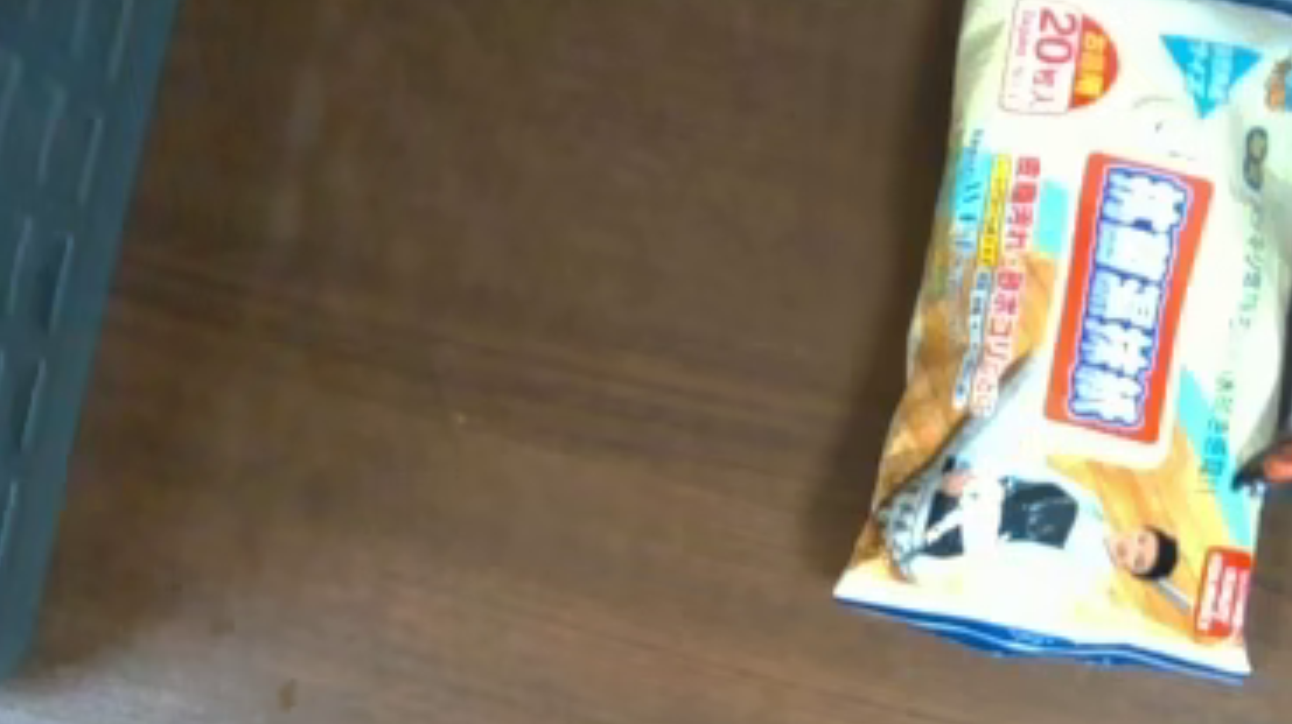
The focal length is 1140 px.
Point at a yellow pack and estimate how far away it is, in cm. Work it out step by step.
Location: (1157, 68)
Edge pixels: (930, 265), (1283, 337)
Apparent span = sqrt((1283 - 930)^2 + (337 - 265)^2) = 360 px
True span: about 11.6 cm
Distance from the camera = focal length * true span / apparent span = 1140 * 11.6 / 360 = 36.7 cm
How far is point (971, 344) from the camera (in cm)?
35.1
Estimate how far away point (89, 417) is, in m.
0.372
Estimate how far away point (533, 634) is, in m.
0.378
